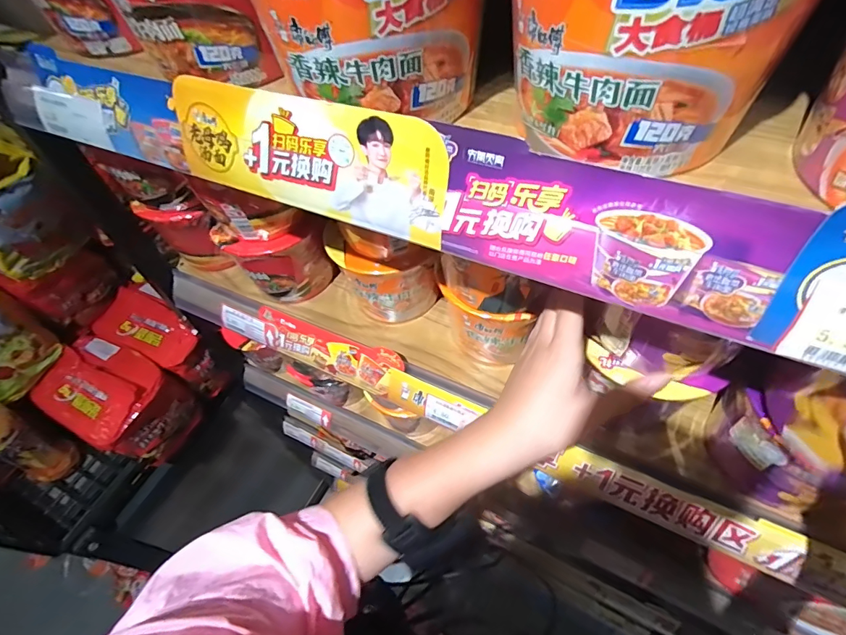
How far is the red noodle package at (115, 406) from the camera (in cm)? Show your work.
Endpoints: (59, 355), (185, 442)
True span ≈ 25.1 cm
Span in pixels = sqrt((185 - 59)^2 + (442 - 355)^2) = 153 px
Focal length ≈ 440 px
Depth = focal length * true span / span in pixels = 440 * 25.1 / 153 = 72.2 cm
